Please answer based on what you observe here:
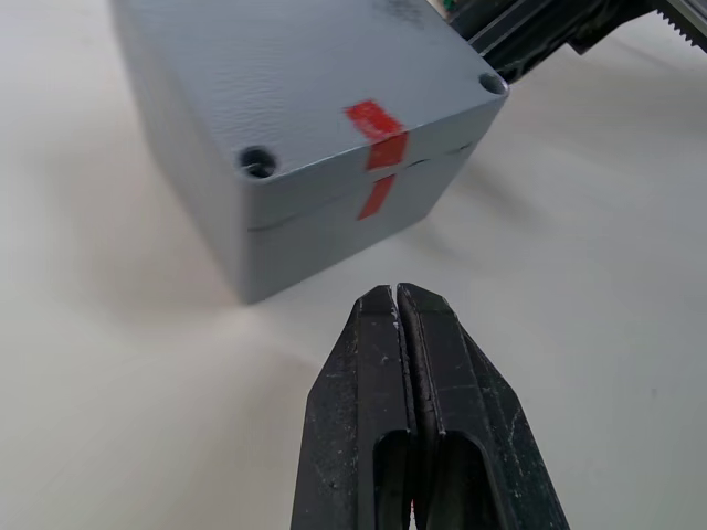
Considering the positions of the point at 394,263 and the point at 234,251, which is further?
the point at 394,263

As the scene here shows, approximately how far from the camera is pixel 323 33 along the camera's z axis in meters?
0.106

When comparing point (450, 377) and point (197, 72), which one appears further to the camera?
point (197, 72)

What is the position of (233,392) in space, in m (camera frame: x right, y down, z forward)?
(-0.031, 0.033, 0.109)

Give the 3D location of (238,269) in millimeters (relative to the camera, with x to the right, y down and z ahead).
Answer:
(-29, 2, 109)

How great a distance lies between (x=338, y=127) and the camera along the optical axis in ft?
0.300

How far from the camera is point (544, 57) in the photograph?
13.7 centimetres

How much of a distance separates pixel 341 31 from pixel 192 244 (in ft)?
0.236

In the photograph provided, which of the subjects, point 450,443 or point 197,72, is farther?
point 197,72

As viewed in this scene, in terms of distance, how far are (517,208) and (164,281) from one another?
12.5cm

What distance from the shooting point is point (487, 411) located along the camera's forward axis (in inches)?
2.40

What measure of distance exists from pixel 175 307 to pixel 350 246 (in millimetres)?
53

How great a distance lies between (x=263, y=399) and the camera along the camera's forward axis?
0.110m

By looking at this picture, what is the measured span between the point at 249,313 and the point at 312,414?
2.57 inches

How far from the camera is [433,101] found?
0.336 feet

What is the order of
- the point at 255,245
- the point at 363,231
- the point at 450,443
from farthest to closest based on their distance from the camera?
the point at 363,231 > the point at 255,245 > the point at 450,443

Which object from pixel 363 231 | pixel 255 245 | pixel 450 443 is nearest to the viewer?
pixel 450 443

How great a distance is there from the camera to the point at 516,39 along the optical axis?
0.431 feet

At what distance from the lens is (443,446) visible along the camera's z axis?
5.8 cm

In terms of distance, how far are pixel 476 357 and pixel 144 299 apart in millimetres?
90

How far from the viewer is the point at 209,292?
122 mm

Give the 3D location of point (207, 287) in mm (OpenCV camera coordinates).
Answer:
(-42, 7, 123)
